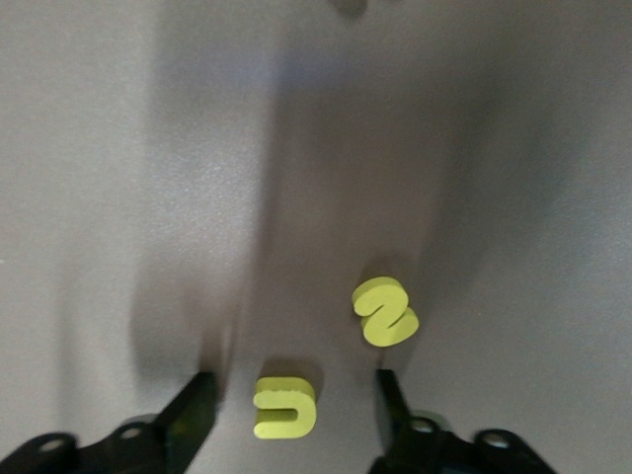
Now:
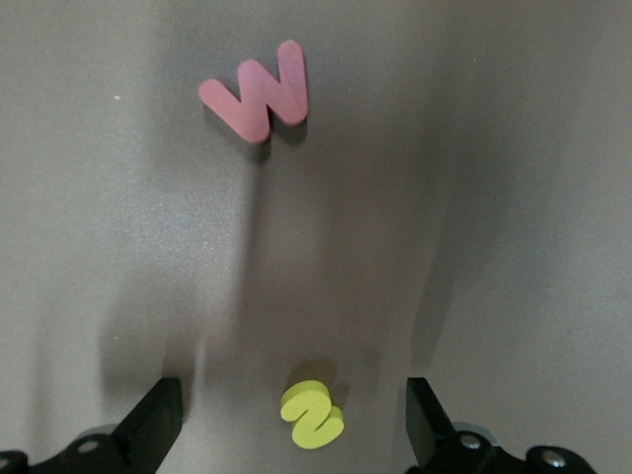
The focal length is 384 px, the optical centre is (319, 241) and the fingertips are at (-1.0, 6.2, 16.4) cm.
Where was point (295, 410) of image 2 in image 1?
[370, 304]
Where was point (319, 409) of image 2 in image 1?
[395, 305]
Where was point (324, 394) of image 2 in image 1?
[401, 289]
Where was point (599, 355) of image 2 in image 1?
out of view
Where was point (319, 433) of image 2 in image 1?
[392, 330]
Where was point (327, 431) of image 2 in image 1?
[401, 328]
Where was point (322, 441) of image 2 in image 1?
[395, 339]
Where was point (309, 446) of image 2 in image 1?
[381, 344]
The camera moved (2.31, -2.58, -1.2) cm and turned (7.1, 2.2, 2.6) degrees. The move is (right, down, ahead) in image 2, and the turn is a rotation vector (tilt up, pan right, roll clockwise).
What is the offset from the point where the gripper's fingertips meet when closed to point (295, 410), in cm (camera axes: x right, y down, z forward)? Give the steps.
Same point in image 1: (370, 304)
Lens distortion: small
Without the rotation = (370, 304) rotated by (-7.1, -2.2, -2.6) degrees = (360, 352)
Parallax in x = 360 - 295 = 65 px
Pixels from centre = 360 - 319 = 41 px
Depth = (focal length * move right - pixels from centre * move ahead) / parallax = (384 * 2.31 - 41 * (-1.2)) / 65 = (887.04 - (-49.2)) / 65 = 936.24 / 65 = 14.4 cm
Right of the camera = (x - centre x) * depth / focal length = (295 - 319) * 14.4 / 384 = -0.9 cm
Down from the camera = (y - centre y) * depth / focal length = (410 - 241) * 14.4 / 384 = 6.3 cm
Offset = (right, down, depth) - fingertips = (-0.9, 6.3, 14.4) - (-1.0, 6.2, 16.4) = (0.1, 0.1, -2.0) cm
Would the fingertips close on that exact spot? yes
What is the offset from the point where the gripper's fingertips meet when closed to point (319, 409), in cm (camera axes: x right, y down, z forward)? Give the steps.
Same point in image 1: (395, 305)
Lens distortion: small
Without the rotation = (395, 305) rotated by (-7.1, -2.2, -2.6) degrees = (386, 351)
Parallax in x = 386 - 319 = 67 px
Pixels from centre = 386 - 319 = 67 px
Depth = (focal length * move right - pixels from centre * move ahead) / parallax = (384 * 2.31 - 67 * (-1.2)) / 67 = (887.04 - (-80.4)) / 67 = 967.44 / 67 = 14.4 cm
Right of the camera = (x - centre x) * depth / focal length = (319 - 319) * 14.4 / 384 = 0.0 cm
Down from the camera = (y - centre y) * depth / focal length = (409 - 241) * 14.4 / 384 = 6.3 cm
Offset = (right, down, depth) - fingertips = (0.0, 6.3, 14.4) - (-1.0, 6.2, 16.4) = (1.0, 0.1, -2.0) cm
Would the fingertips close on that exact spot? yes
